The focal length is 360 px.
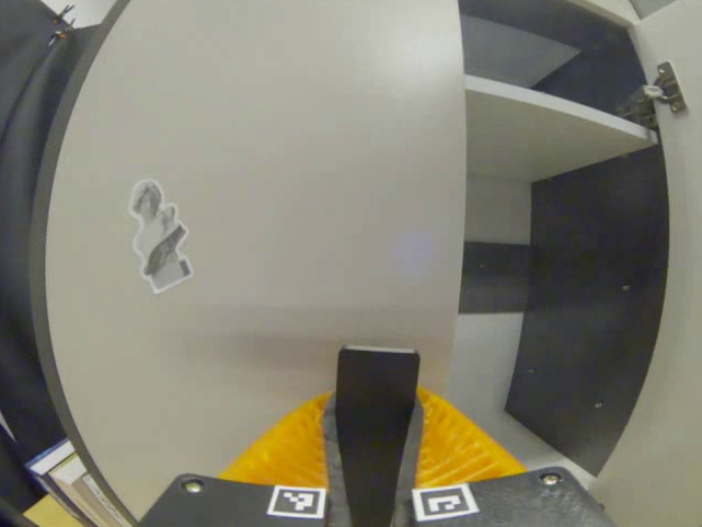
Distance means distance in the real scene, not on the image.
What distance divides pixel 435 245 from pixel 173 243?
14.0 cm

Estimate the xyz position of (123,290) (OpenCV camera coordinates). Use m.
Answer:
(-0.129, 0.021, 0.168)

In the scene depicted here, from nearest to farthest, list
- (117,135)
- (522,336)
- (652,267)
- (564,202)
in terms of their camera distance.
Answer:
1. (117,135)
2. (652,267)
3. (564,202)
4. (522,336)

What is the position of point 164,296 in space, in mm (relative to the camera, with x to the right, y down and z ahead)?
(-101, 22, 171)

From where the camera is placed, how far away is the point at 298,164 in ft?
0.569

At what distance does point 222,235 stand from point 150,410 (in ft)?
0.441

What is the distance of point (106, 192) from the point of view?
0.164 metres

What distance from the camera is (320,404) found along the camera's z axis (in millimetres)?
146

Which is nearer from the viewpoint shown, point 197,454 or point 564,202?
point 197,454

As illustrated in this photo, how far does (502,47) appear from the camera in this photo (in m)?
0.382

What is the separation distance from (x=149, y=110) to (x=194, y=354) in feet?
0.529

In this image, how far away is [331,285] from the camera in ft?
0.585

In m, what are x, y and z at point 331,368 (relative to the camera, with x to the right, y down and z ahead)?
(-0.011, 0.064, 0.181)

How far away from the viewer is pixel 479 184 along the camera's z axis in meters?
0.499

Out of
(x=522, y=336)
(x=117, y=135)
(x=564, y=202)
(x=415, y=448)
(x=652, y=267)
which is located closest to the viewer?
(x=415, y=448)

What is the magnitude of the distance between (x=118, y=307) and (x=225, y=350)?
0.228ft

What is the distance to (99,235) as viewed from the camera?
16.5cm

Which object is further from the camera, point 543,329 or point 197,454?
point 543,329

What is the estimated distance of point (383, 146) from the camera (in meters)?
0.177

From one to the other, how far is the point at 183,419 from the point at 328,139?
0.203m

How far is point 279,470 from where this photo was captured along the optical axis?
0.299ft

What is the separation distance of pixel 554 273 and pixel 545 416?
0.871 ft

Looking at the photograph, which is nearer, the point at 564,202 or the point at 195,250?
the point at 195,250
